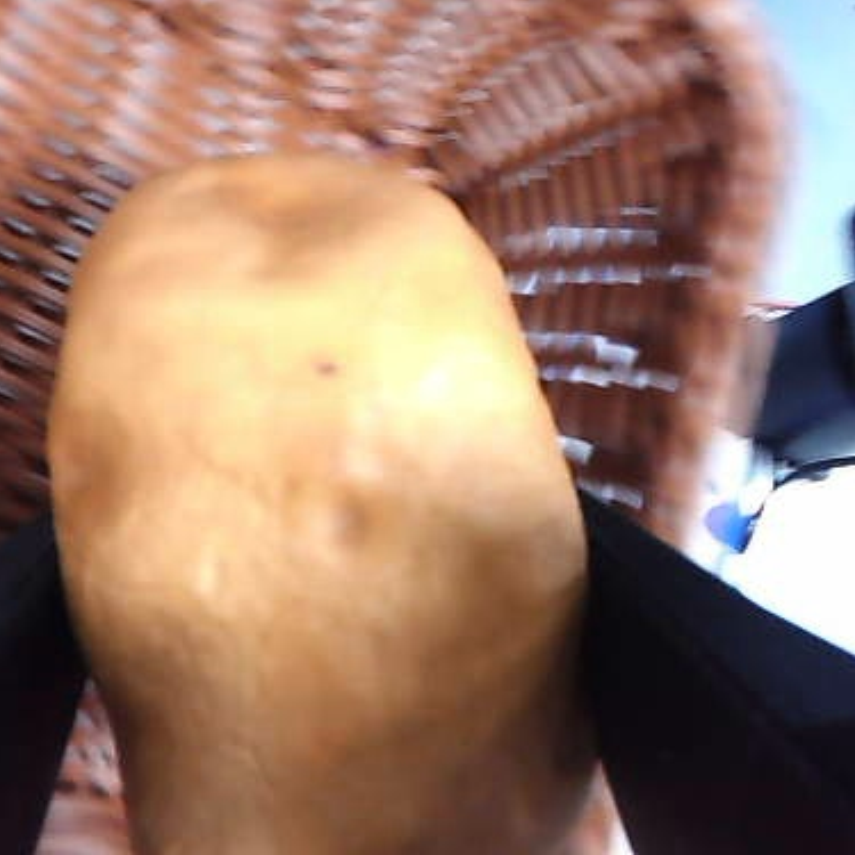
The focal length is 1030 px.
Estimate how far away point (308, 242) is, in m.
0.104
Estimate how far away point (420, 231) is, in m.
0.107
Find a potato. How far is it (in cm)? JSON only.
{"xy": [322, 536], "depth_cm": 9.1}
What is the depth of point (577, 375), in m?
0.224
